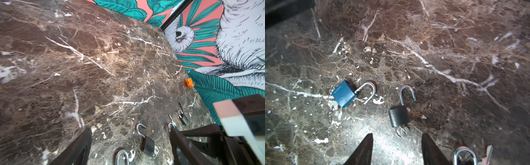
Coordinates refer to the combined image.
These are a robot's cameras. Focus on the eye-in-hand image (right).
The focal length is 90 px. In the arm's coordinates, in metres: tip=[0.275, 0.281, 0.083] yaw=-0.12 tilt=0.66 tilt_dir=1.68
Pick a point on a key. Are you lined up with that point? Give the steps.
Key: pixel (402, 132)
Spot straight below the gripper: (401, 125)
Error right in the picture: about 0.000 m
Error up in the picture: about -0.013 m
Picture right, in the arm's axes = (cos(yaw), sin(yaw)) = (cos(-0.12), sin(-0.12)) = (0.993, -0.120)
Picture up, in the arm's axes = (-sin(yaw), cos(yaw)) = (0.120, 0.993)
Move = error right * picture right + error up * picture up = 0.000 * (0.993, -0.120) + (-0.013) * (0.120, 0.993) = (-0.002, -0.013) m
Goal = tip + move = (0.275, 0.281) + (-0.002, -0.013) = (0.273, 0.268) m
Length of the move = sqrt((-0.002)^2 + (-0.013)^2) = 0.013 m
Lined up (within 0.02 m)? 0.013 < 0.02, so yes
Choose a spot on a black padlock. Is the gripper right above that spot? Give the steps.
Black padlock: pixel (399, 116)
Spot straight below the gripper: (401, 125)
Error right in the picture: about -0.005 m
Error up in the picture: about 0.014 m
Picture right, in the arm's axes = (cos(yaw), sin(yaw)) = (cos(-0.12), sin(-0.12)) = (0.993, -0.120)
Picture up, in the arm's axes = (-sin(yaw), cos(yaw)) = (0.120, 0.993)
Move = error right * picture right + error up * picture up = -0.005 * (0.993, -0.120) + 0.014 * (0.120, 0.993) = (-0.003, 0.015) m
Goal = tip + move = (0.275, 0.281) + (-0.003, 0.015) = (0.272, 0.296) m
Length of the move = sqrt((-0.003)^2 + 0.015^2) = 0.015 m
Lined up (within 0.02 m)? 0.015 < 0.02, so yes
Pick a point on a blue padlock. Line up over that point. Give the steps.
Blue padlock: pixel (344, 93)
Spot straight below the gripper: (401, 125)
Error right in the picture: about -0.105 m
Error up in the picture: about 0.050 m
Picture right, in the arm's axes = (cos(yaw), sin(yaw)) = (cos(-0.12), sin(-0.12)) = (0.993, -0.120)
Picture up, in the arm's axes = (-sin(yaw), cos(yaw)) = (0.120, 0.993)
Move = error right * picture right + error up * picture up = -0.105 * (0.993, -0.120) + 0.050 * (0.120, 0.993) = (-0.098, 0.062) m
Goal = tip + move = (0.275, 0.281) + (-0.098, 0.062) = (0.177, 0.343) m
Length of the move = sqrt((-0.098)^2 + 0.062^2) = 0.116 m
Lined up before moving (within 0.02 m)? 0.116 >= 0.02, so no
